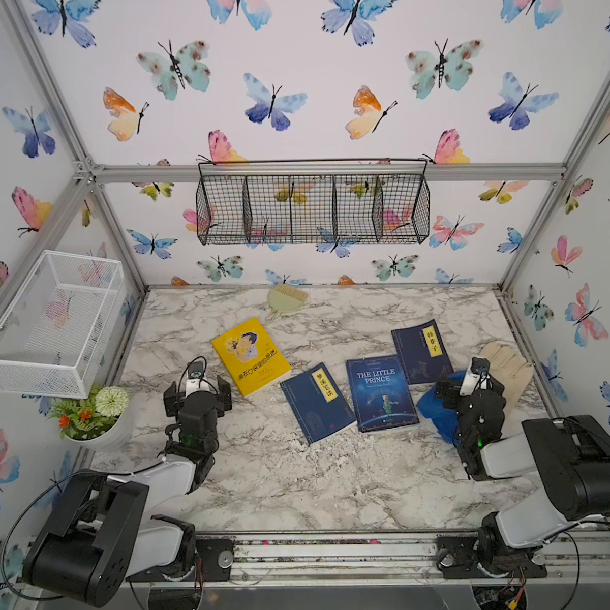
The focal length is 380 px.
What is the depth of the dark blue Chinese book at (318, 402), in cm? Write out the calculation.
Endpoints: (302, 371), (333, 434)
Physical size ≈ 18.7 cm
Size in the image = √((333 − 302)² + (434 − 371)²) = 70 px
Distance = focal length × physical size / size in the image = 380 × 18.7 / 70 = 101.5 cm
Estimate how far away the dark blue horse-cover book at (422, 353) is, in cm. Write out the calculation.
Endpoints: (400, 360), (444, 346)
Physical size ≈ 12.7 cm
Size in the image = √((444 − 400)² + (360 − 346)²) = 46 px
Distance = focal length × physical size / size in the image = 380 × 12.7 / 46 = 104.9 cm
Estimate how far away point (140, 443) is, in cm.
90.5
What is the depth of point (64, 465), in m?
0.89
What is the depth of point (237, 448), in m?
0.90
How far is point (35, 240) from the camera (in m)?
0.77
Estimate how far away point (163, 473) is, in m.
0.56
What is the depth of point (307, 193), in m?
0.97
